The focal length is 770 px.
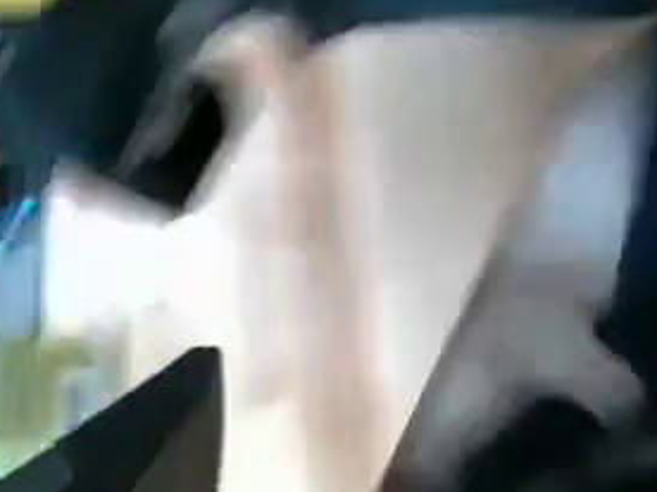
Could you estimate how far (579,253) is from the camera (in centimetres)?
16.2

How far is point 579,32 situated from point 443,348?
7.9cm

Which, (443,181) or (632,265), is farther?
(443,181)

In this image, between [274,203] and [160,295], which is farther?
[160,295]

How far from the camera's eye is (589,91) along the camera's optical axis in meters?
0.167

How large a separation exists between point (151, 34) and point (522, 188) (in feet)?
0.289

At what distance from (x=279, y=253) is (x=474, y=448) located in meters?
0.106

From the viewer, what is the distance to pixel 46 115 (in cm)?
14.7

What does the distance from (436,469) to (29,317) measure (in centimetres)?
38.2

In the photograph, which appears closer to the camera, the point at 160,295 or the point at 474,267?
the point at 474,267

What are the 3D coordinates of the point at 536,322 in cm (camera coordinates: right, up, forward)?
(4.5, -1.7, 16.9)

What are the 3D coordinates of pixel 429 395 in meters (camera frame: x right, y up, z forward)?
(0.025, -0.037, 0.192)

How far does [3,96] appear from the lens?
0.143 meters

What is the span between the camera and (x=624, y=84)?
0.160 m

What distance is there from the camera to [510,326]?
0.175 m

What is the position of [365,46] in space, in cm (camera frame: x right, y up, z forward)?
(1.1, 6.1, 23.6)

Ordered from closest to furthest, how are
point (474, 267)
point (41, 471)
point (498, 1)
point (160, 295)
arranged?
1. point (41, 471)
2. point (498, 1)
3. point (474, 267)
4. point (160, 295)

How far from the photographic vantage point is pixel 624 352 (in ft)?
0.494

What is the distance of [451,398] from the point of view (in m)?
0.186

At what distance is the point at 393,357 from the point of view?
20.6 centimetres

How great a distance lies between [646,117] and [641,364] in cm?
4.8

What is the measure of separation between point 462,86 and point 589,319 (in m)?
0.072

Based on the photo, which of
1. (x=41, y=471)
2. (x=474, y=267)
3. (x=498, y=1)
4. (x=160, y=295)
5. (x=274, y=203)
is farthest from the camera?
(x=160, y=295)
